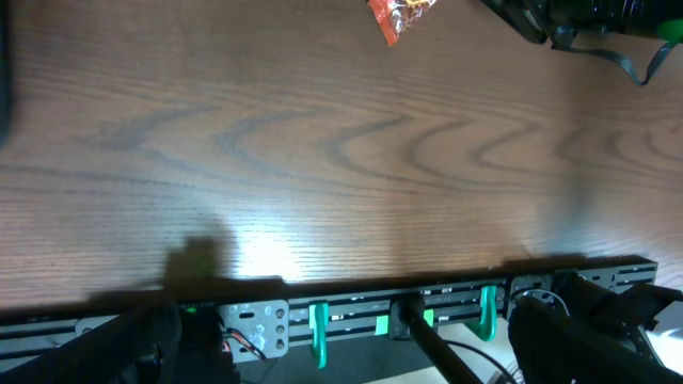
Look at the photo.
For this image, is the surface at (306,336) less than 30 centimeters away from the camera?
No

For this image, is the surface at (435,149) less than 20 centimeters away from the camera?
No

For this image, is the surface at (534,322) less than 20 centimeters away from the camera?
Yes

For this image, is the surface at (589,149) less than 70 centimeters away from the camera?
Yes

For this image, is the surface at (561,267) less than 86 centimeters away from the camera?
Yes

For this image, is the surface at (463,34) less than 73 centimeters away from the camera?
Yes

